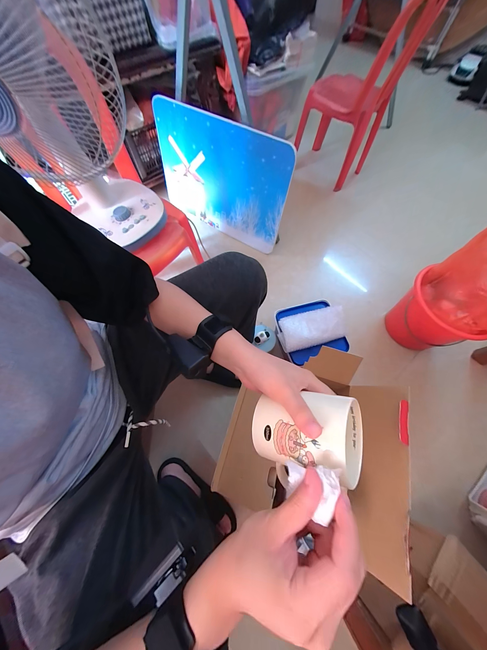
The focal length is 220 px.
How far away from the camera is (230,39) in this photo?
47.2 cm

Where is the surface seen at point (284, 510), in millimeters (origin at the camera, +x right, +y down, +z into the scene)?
(32, 143, 166)

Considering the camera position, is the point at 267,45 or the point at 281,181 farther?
the point at 267,45

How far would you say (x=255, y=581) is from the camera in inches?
5.78

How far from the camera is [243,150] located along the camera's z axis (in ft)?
2.236

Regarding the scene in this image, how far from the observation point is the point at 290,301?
2.733ft

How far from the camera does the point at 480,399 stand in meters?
0.714

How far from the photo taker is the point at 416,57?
1605 mm

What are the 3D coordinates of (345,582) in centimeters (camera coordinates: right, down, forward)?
(6.0, 15.2, 12.7)

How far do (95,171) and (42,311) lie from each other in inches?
15.42

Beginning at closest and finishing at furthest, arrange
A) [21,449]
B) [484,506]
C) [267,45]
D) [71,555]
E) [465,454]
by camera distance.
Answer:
[21,449]
[71,555]
[484,506]
[465,454]
[267,45]

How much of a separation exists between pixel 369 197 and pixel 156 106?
97.2 centimetres

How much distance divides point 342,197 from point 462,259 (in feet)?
2.335

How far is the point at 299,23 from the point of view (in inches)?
30.99

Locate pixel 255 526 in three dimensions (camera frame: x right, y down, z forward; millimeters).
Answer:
(9, 158, 169)

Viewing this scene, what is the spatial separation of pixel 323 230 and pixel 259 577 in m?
1.102

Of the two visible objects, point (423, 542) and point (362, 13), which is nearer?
point (423, 542)

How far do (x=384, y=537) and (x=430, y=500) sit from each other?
44.3 centimetres

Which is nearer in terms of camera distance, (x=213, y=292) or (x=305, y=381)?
(x=305, y=381)

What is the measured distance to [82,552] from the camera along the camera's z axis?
0.274m

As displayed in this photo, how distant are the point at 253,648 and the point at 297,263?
109.8cm

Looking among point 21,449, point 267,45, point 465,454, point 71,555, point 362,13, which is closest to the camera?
point 21,449

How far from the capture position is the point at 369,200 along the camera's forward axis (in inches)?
41.10
